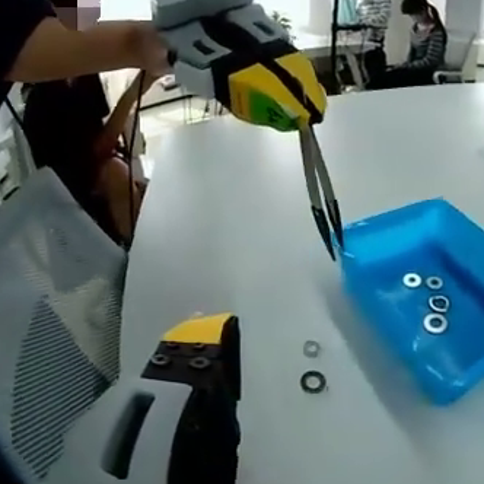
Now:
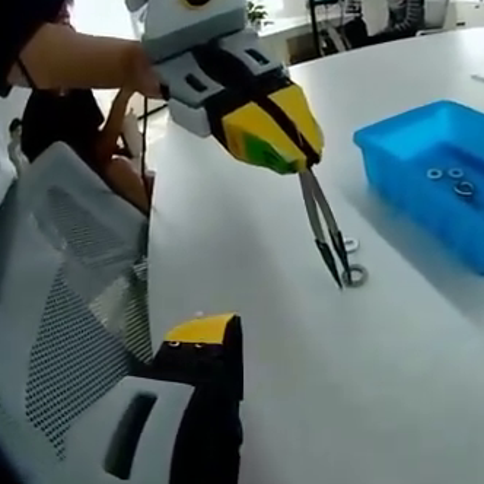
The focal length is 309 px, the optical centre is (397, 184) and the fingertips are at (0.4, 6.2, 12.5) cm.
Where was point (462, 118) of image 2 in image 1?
[453, 222]
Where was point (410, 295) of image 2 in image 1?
[362, 413]
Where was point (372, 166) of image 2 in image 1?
[346, 267]
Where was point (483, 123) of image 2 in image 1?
[473, 233]
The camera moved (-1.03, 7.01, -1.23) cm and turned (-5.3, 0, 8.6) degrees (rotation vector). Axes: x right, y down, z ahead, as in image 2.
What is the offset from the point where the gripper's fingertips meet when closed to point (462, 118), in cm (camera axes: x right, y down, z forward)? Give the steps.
In image 1: (453, 222)
Lens distortion: small
With the camera's turn undone = (453, 222) rotated by (5.3, 0, -8.6) degrees = (456, 185)
Shift in y = 185 - 118 = 67 px
Pixels from centre = 185 - 184 = 1 px
Depth = (focal length * move down - pixels from centre * move ahead) / shift = (309 * 7.01 - 1 * (-1.23)) / 67 = (2166.09 - (-1.23)) / 67 = 2167.32 / 67 = 32.3 cm
Right of the camera ≈ 7.0 cm
Down from the camera ≈ -7.1 cm
Offset = (right, down, depth) - fingertips = (7.0, -7.1, 32.3) - (0.4, 6.2, 12.5) = (6.6, -13.3, 19.8) cm
Between the fingers? no
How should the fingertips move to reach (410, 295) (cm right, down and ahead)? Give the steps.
In image 1: (362, 413)
Lens distortion: too large to triangulate
Estimated depth ≈ 19.7 cm
Right of the camera ≈ 0.8 cm
Down from the camera ≈ 7.4 cm
Offset = (right, down, depth) - fingertips = (0.8, 7.4, 19.7) - (0.4, 6.2, 12.5) = (0.4, 1.2, 7.2) cm
Between the fingers? no
